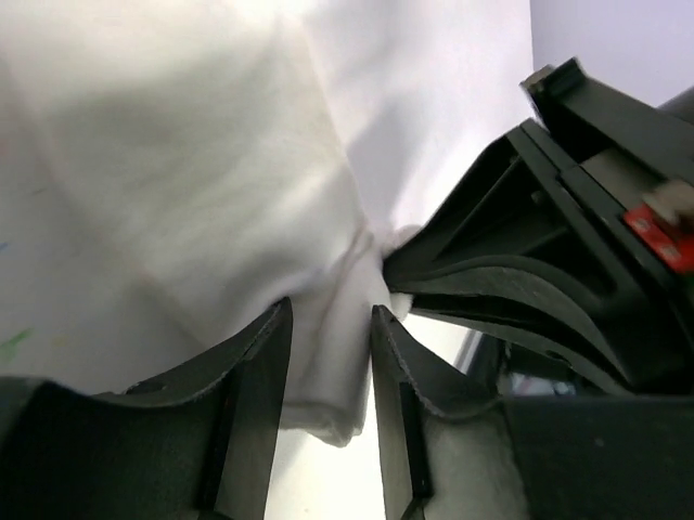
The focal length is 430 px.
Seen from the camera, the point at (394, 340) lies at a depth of 0.11 m.
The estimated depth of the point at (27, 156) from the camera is 0.09 m.
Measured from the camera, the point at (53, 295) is 0.09 m away.
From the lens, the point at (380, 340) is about 0.12 m away.
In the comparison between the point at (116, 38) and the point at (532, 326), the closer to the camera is the point at (116, 38).
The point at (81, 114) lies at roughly 0.09 m from the camera.
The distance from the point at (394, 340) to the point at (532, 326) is 0.05 m.
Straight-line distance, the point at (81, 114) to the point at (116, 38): 0.02 m.
